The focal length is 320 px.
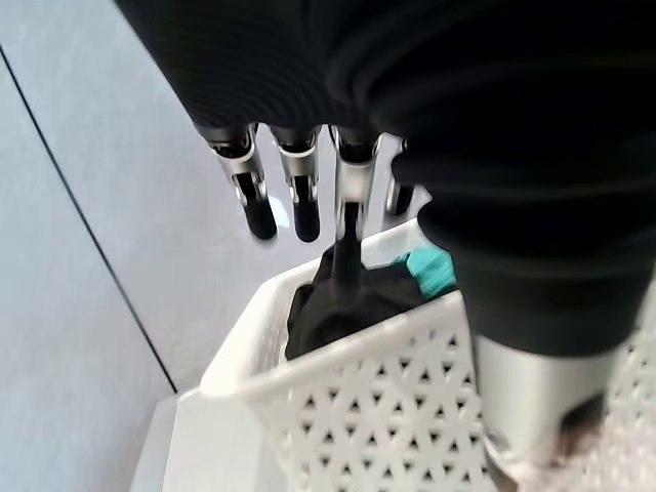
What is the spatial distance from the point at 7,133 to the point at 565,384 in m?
0.678

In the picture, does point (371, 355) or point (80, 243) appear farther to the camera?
point (80, 243)

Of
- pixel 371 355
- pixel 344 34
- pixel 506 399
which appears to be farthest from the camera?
pixel 371 355

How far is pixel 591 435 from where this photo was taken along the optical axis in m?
0.088

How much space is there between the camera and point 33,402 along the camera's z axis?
1.503 ft

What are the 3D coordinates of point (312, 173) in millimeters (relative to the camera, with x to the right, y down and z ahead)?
(-9, -40, 138)

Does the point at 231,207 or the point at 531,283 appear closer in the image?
the point at 531,283

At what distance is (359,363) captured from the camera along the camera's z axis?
0.161 m

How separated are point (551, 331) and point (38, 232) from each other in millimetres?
618

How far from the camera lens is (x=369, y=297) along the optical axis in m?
0.204

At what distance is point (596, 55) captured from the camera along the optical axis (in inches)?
1.73

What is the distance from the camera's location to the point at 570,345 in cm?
6.9

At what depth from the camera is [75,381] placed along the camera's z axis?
476mm

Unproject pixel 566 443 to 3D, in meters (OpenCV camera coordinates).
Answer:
(0.065, 0.049, 0.089)

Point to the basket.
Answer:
(349, 419)

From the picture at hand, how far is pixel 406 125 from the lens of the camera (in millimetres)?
60

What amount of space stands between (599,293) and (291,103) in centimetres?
7.7

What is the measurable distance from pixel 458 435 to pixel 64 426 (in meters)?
0.573
